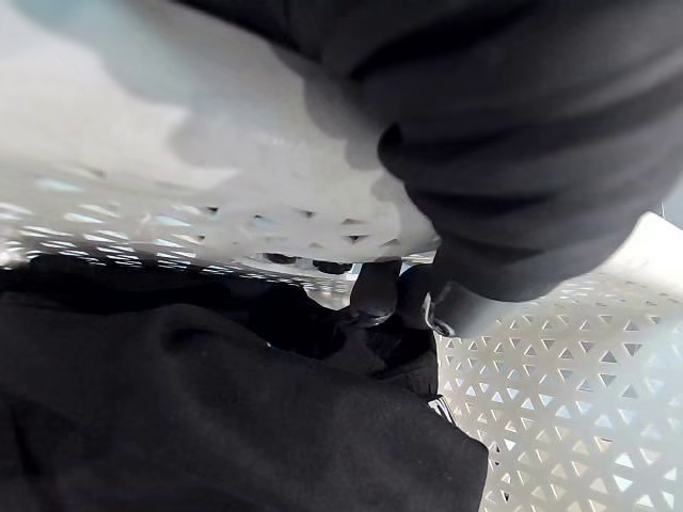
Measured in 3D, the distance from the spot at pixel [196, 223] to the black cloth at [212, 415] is 58 mm.
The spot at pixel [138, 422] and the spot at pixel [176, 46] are 98 mm apart.
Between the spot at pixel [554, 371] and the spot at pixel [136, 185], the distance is 214 mm.
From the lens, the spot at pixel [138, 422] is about 94 mm away.
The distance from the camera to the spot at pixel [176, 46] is 42 mm.
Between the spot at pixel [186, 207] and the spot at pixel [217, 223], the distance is 12 mm.
